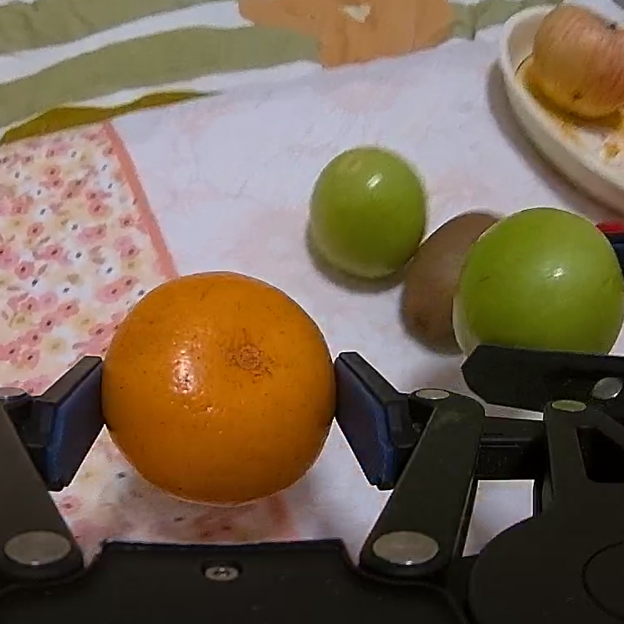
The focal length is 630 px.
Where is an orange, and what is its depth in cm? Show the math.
Pixel: (216, 372)
Endpoints: (101, 388), (334, 388)
Size in pixels = 334 - 101 = 233 px
Actual size ≈ 5.4 cm
Distance from the camera = focal length · actual size / size in pixels = 630 · 5.4 / 233 = 14.6 cm
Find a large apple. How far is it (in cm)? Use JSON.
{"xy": [541, 278], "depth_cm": 14.9}
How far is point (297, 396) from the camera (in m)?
0.14
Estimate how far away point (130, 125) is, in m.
0.33
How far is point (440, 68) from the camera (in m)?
0.38
